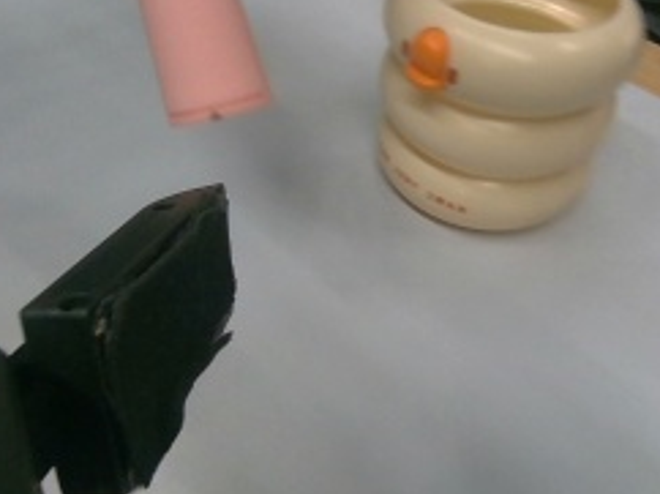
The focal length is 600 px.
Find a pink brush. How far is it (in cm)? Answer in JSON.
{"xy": [214, 77], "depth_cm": 15.4}
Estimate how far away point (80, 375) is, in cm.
6.2
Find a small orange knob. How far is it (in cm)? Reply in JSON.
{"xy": [429, 72], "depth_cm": 21.0}
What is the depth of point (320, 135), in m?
0.305
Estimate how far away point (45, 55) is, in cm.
33.0
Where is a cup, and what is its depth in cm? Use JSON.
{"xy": [465, 58], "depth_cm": 20.4}
